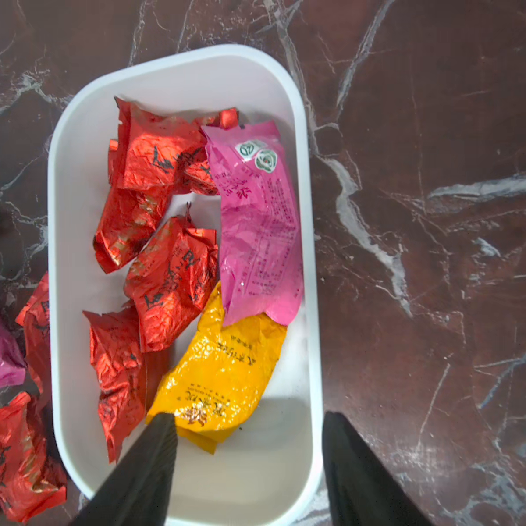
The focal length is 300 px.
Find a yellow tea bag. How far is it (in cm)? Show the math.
Position in the image: (211, 389)
Edge pixels: (185, 354), (260, 397)
Size in the image = √((260 - 185)² + (397 - 354)²) = 86 px
Real size ≈ 5.7 cm
Distance = focal length · real size / size in the image = 300 · 5.7 / 86 = 19.9 cm
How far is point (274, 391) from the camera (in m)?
0.213
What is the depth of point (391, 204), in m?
0.198
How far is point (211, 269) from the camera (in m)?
0.196
